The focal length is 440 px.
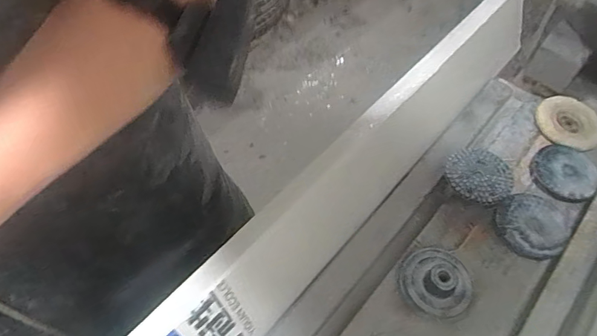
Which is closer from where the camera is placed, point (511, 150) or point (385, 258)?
point (385, 258)

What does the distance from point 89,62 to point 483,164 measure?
436mm

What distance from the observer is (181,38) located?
26.3 cm

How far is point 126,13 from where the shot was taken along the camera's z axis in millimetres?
250

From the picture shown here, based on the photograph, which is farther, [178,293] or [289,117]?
[289,117]

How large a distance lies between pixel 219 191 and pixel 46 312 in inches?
10.84

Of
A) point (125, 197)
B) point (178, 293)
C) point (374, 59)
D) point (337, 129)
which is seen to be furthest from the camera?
point (374, 59)

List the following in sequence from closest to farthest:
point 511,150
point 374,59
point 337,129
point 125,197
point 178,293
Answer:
point 178,293, point 125,197, point 511,150, point 337,129, point 374,59

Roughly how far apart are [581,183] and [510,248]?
123 mm

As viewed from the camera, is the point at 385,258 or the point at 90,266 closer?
the point at 385,258

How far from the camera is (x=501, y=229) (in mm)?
482

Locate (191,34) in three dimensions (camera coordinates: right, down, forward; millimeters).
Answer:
(-64, -79, 262)

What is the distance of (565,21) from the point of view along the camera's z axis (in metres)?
1.095

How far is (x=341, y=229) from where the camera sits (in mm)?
485

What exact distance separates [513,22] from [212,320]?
24.51 inches

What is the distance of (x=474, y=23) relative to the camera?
59.0 cm

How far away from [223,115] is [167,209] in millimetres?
921

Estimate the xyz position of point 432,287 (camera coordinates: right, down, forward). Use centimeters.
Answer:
(13.6, 12.1, 44.1)

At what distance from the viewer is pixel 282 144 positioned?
54.91 inches

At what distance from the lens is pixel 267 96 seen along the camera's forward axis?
1492 mm

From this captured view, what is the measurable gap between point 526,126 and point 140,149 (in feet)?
1.628

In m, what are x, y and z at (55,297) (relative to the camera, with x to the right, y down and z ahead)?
(-0.297, 0.158, 0.533)

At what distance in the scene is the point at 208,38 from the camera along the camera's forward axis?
0.859 feet
